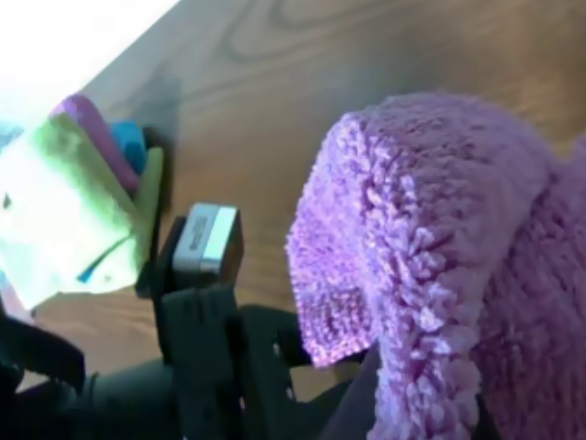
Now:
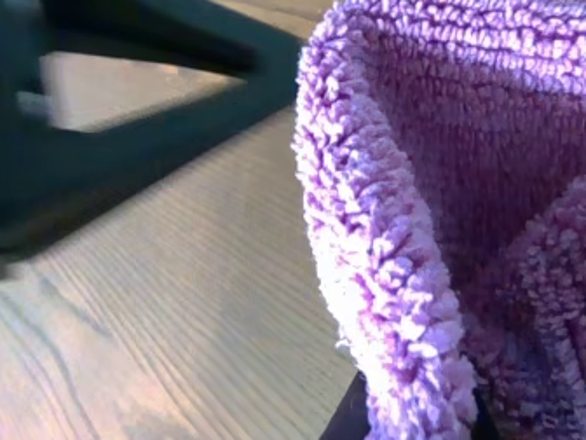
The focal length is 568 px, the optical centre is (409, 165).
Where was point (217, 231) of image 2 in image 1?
out of view
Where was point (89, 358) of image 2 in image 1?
out of view
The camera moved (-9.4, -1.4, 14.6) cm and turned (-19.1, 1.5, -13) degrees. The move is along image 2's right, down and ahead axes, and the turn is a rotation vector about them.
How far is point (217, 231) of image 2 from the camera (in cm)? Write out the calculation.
Match in image 1: out of view, so can't triangulate
Depth ≈ 30.0 cm
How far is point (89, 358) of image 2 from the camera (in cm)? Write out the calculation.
Match in image 1: out of view, so can't triangulate
Depth ≈ 39.3 cm
